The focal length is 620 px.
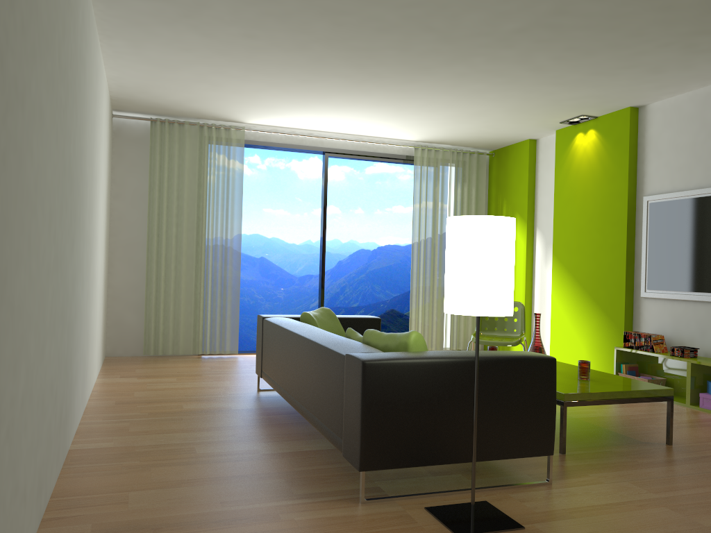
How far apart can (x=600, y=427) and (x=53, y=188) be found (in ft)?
11.9

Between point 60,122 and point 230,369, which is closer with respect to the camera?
point 60,122

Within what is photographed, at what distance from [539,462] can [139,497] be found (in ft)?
6.70

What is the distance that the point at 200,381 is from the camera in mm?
5386

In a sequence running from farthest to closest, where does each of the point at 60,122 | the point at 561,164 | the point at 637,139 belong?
the point at 561,164 > the point at 637,139 > the point at 60,122

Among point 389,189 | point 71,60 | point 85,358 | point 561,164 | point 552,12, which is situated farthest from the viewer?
point 389,189

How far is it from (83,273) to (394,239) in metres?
10.3

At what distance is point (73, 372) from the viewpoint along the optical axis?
134 inches

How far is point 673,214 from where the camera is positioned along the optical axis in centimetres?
539

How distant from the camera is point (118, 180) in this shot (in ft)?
21.9

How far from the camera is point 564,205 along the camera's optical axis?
21.9 feet

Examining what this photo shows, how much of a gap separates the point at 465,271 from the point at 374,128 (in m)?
4.84

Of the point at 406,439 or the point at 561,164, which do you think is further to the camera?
the point at 561,164

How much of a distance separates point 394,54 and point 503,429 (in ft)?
9.66

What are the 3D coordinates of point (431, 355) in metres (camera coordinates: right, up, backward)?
(0.35, -0.41, -2.81)

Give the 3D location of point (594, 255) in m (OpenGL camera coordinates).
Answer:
(2.41, 0.11, -6.21)

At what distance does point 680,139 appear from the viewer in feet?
17.6

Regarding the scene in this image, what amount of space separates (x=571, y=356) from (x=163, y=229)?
15.0 ft

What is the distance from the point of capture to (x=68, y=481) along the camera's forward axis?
9.32 feet

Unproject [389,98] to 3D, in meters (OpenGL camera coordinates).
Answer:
(0.32, 1.58, -5.78)

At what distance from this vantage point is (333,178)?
1377cm

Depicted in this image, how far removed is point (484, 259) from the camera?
2.41m

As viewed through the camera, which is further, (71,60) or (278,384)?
(278,384)
